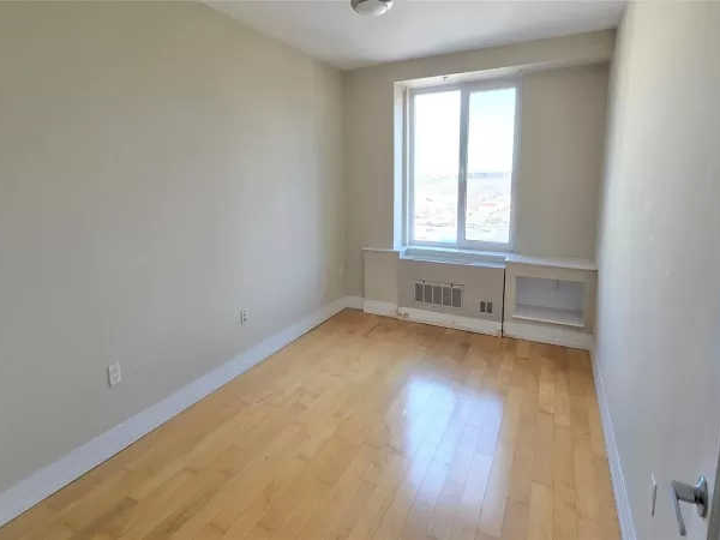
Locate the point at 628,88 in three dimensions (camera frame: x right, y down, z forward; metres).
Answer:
(1.52, -1.03, 2.33)

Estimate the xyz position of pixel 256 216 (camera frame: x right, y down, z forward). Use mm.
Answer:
(-806, -417, 3329)

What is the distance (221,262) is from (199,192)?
1.66 ft

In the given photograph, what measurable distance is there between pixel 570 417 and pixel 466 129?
2784 millimetres

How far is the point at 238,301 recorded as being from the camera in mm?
3194

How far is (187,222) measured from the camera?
8.95 ft

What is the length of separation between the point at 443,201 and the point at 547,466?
2829mm

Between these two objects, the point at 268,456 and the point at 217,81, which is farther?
the point at 217,81

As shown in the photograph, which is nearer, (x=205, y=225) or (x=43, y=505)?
(x=43, y=505)

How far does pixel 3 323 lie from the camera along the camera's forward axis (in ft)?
6.11

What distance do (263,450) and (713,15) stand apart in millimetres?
2496

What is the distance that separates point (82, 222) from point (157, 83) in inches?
36.3

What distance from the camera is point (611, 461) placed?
6.79ft

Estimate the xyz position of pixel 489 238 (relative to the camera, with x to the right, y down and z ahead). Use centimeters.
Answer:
(129, -32, 417)

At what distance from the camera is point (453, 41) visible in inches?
133

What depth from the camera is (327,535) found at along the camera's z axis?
175 cm

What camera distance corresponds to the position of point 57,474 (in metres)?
2.07

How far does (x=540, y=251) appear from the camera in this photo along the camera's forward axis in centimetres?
384

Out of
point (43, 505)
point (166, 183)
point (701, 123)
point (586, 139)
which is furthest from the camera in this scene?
point (586, 139)

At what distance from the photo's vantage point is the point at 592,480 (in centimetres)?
199

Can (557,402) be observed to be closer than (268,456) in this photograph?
No

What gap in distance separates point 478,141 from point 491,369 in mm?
2201

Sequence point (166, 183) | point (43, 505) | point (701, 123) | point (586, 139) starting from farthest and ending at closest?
point (586, 139) > point (166, 183) > point (43, 505) > point (701, 123)
